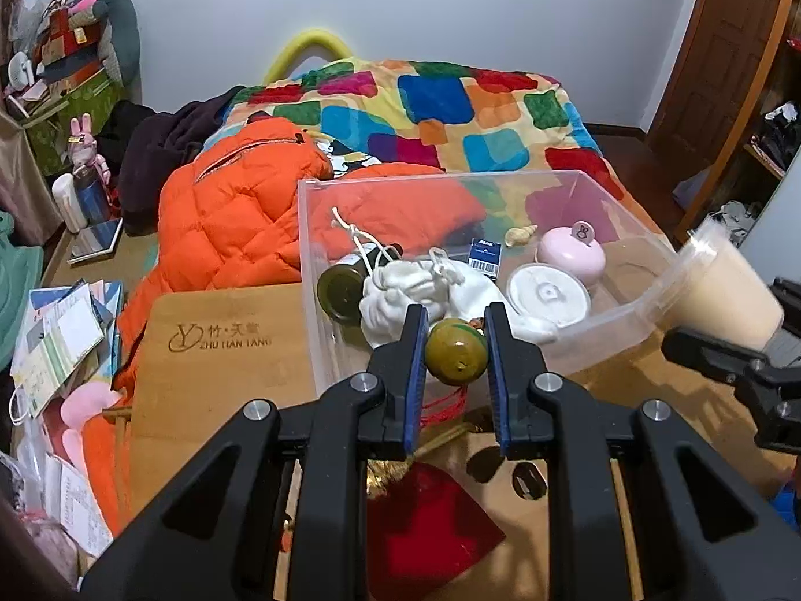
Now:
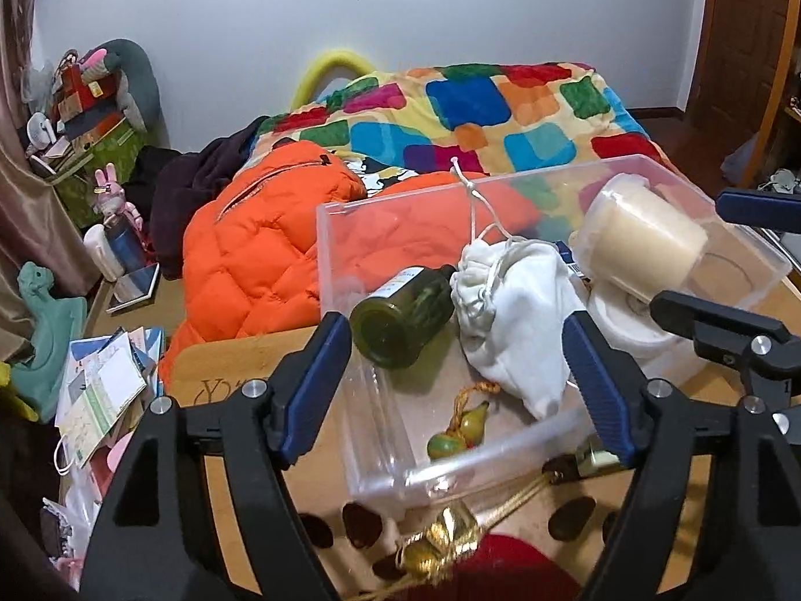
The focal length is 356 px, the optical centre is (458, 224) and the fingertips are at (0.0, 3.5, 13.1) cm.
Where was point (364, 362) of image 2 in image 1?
[325, 317]
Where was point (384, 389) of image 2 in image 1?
[339, 341]
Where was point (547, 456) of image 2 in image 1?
[468, 407]
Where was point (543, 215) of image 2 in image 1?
[488, 213]
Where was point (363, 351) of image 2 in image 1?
[326, 308]
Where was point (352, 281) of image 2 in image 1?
[317, 248]
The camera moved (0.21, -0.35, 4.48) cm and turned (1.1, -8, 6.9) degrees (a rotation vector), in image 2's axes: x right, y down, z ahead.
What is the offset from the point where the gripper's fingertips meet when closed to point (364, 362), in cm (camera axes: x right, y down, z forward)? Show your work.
Same point in image 1: (325, 317)
Lens distortion: too large to triangulate
Depth ≈ 17.3 cm
Right of the camera ≈ -4.9 cm
Down from the camera ≈ 7.2 cm
Offset = (right, down, depth) - fingertips = (-4.9, 7.2, 17.3) - (0.0, 3.5, 13.1) = (-4.9, 3.7, 4.2) cm
If I closed now, would that point be between the fingertips? no
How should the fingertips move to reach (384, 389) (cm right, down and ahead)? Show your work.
Same point in image 1: (339, 341)
Lens distortion: too large to triangulate
Depth ≈ 17.5 cm
Right of the camera ≈ -4.1 cm
Down from the camera ≈ 8.9 cm
Offset = (right, down, depth) - fingertips = (-4.1, 8.9, 17.5) - (0.0, 3.5, 13.1) = (-4.1, 5.4, 4.4) cm
If I closed now, would that point be between the fingertips? no
